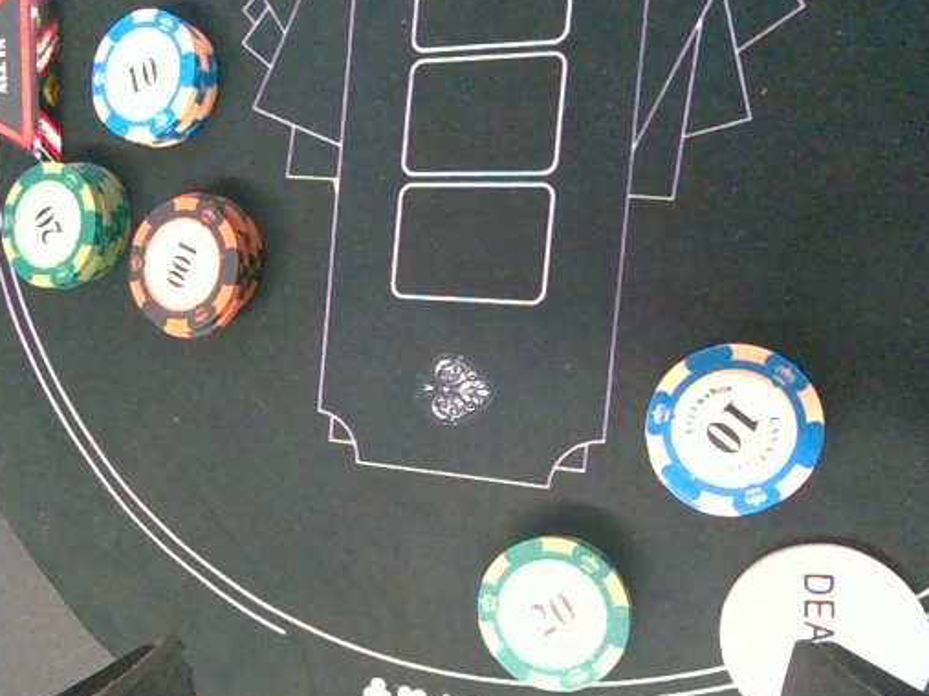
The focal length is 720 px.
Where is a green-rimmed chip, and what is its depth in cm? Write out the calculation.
Pixel: (554, 601)
Edge pixels: (554, 537), (554, 691)
Apparent size = 691 − 537 = 154 px
True size ≈ 4.0 cm
Depth = focal length × true size ÷ apparent size = 720 × 4.0 ÷ 154 = 18.7 cm
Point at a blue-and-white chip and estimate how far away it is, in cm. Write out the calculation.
Pixel: (737, 414)
Edge pixels: (645, 430), (823, 430)
Apparent size = 823 − 645 = 178 px
True size ≈ 4.0 cm
Depth = focal length × true size ÷ apparent size = 720 × 4.0 ÷ 178 = 16.2 cm
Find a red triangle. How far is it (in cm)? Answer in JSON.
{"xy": [24, 136], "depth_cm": 23.9}
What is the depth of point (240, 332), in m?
0.227
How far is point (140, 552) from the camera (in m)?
0.242
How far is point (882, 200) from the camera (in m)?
0.169
